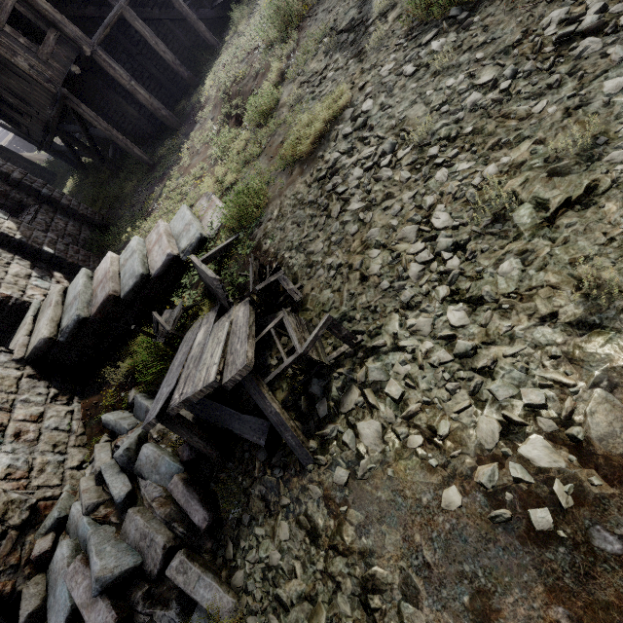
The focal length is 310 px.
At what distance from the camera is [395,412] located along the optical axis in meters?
2.84

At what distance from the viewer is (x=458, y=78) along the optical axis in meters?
3.98

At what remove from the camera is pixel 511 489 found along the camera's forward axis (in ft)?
6.98

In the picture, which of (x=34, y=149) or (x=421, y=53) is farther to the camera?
(x=34, y=149)

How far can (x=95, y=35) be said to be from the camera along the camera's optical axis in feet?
41.5

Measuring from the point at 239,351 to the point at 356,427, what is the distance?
146cm

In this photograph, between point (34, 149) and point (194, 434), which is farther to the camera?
point (34, 149)

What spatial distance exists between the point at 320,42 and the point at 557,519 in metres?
9.61

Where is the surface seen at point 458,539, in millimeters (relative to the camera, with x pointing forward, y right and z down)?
(2207, 1038, 1617)

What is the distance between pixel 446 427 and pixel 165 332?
15.1ft

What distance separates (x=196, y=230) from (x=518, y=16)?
6.34m

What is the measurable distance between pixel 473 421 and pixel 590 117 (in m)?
2.87

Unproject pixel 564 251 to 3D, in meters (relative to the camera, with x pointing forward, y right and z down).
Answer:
(2.48, 2.01, -0.48)

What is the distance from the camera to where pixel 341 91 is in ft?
18.2

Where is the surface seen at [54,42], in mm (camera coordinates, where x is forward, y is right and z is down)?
(11992, -9875, -10362)

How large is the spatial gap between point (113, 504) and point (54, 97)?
51.8ft

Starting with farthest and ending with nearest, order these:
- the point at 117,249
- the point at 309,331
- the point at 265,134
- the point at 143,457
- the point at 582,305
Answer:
the point at 117,249
the point at 265,134
the point at 143,457
the point at 309,331
the point at 582,305

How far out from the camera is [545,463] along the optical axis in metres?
2.04

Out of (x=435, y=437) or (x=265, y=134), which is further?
(x=265, y=134)

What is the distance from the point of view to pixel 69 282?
9.86 metres

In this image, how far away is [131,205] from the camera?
14055 millimetres

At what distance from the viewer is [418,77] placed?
14.9 feet

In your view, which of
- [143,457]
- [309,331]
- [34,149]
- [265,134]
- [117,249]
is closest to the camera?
[309,331]
